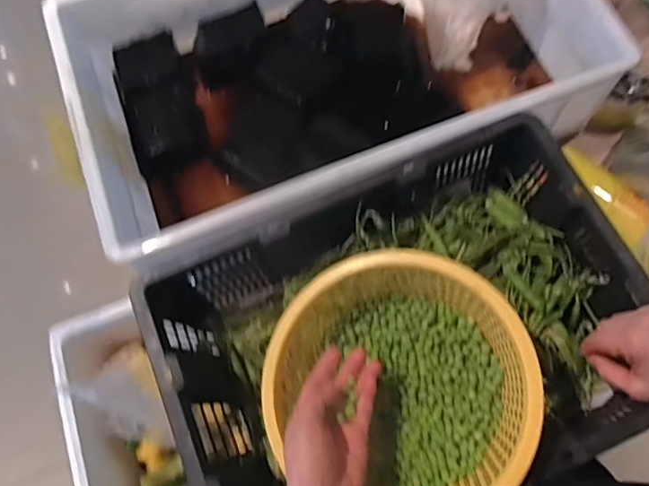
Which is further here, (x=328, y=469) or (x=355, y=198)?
(x=355, y=198)

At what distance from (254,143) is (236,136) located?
2.4cm

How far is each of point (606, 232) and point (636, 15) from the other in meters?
0.461

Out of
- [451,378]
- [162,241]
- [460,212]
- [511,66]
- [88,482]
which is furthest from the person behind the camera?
[88,482]

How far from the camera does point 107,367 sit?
1.134 metres

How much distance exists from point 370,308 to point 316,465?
0.587 feet

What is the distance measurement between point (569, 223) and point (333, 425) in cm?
33.3

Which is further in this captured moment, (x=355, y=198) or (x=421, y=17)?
(x=421, y=17)

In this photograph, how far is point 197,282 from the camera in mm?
579

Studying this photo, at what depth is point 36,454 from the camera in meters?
1.481

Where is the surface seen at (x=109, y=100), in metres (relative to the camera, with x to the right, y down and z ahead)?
(-0.294, -0.195, 0.734)

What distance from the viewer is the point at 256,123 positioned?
689mm

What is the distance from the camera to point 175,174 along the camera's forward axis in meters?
0.714

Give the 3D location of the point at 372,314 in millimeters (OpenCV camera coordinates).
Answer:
(52, 76, 526)

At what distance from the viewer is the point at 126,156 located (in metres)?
0.696

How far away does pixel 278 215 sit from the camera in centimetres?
54.3

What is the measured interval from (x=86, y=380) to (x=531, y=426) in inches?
38.22

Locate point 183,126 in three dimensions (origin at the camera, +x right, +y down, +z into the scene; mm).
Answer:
(-192, -159, 725)

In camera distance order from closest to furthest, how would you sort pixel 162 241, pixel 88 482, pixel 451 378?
pixel 451 378, pixel 162 241, pixel 88 482

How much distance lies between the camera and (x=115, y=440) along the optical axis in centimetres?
109.1

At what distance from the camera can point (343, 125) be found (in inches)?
31.62

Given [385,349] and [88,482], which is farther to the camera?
[88,482]

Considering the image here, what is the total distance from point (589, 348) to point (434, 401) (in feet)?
0.531
